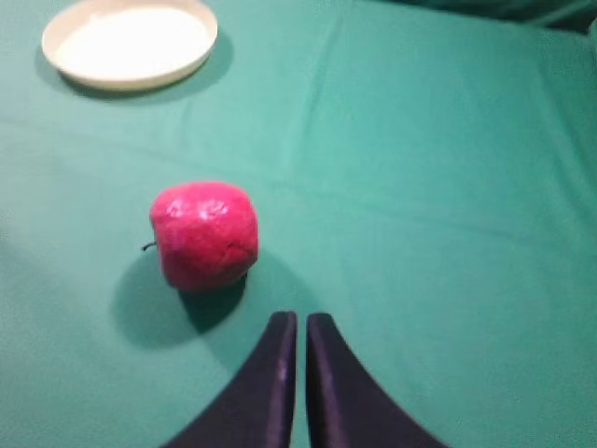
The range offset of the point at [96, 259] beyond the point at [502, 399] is 60 mm.
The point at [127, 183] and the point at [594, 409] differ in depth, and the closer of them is the point at [594, 409].
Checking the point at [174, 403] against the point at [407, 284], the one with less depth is the point at [174, 403].
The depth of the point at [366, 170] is 395 mm.
